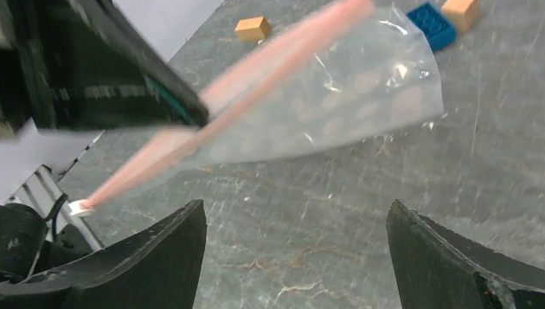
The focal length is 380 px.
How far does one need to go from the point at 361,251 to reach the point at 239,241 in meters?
0.140

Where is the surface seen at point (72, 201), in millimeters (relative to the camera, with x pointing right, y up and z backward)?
(-315, -74, -613)

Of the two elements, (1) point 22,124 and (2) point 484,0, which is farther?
(2) point 484,0

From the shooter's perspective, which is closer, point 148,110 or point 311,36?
point 311,36

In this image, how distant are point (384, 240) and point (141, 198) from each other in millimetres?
348

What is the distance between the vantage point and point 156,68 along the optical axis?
0.207 m

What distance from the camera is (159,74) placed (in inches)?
8.21

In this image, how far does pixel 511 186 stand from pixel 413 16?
0.821ft

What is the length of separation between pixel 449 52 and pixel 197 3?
55.8cm

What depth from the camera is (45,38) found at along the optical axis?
0.597 feet

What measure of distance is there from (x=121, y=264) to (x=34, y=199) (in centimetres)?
69.0

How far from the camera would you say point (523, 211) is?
0.961 feet

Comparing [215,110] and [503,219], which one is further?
[503,219]

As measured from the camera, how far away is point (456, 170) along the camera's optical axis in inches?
13.41

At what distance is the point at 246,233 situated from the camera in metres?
0.416

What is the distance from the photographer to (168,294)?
0.353 ft

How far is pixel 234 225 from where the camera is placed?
430mm

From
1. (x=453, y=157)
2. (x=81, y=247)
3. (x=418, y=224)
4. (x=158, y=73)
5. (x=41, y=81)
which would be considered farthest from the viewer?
(x=81, y=247)

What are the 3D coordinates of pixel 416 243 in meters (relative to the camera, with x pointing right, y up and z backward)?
(0.043, -0.026, -0.107)

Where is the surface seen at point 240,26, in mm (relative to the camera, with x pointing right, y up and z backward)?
(-49, 207, -616)

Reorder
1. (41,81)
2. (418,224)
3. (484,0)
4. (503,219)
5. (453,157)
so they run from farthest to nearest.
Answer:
(484,0) → (453,157) → (503,219) → (41,81) → (418,224)

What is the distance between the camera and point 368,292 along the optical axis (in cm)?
31.9

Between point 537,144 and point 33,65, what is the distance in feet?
1.231
